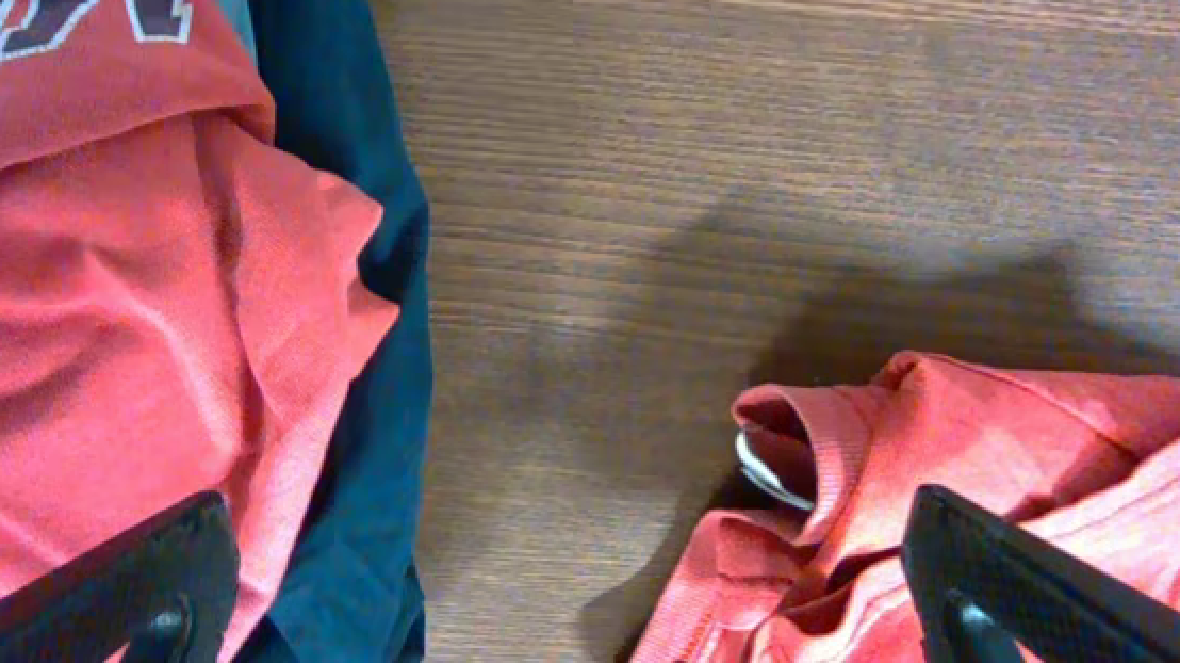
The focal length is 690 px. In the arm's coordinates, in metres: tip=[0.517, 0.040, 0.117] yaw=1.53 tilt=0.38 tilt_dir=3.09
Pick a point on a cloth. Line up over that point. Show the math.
Cloth: at (1106, 459)
Going straight down, the gripper lands at: (569, 359)
Gap right in the picture ≈ 0.145 m
Gap up in the picture ≈ -0.019 m
Picture right, in the arm's axes = (cos(yaw), sin(yaw)) = (cos(1.53), sin(1.53)) = (0.041, 0.999)
Picture up, in the arm's axes = (-sin(yaw), cos(yaw)) = (-0.999, 0.041)
Move = gap right · picture right + gap up · picture up = 0.145 · (0.041, 0.999) + (-0.019) · (-0.999, 0.041) = (0.025, 0.144) m
Goal = tip + move = (0.517, 0.040) + (0.025, 0.144) = (0.542, 0.184) m
Length of the move = √(0.025² + 0.144²) = 0.146 m
Lined up to begin with (within 0.02 m)? 0.146 ≥ 0.02, so no
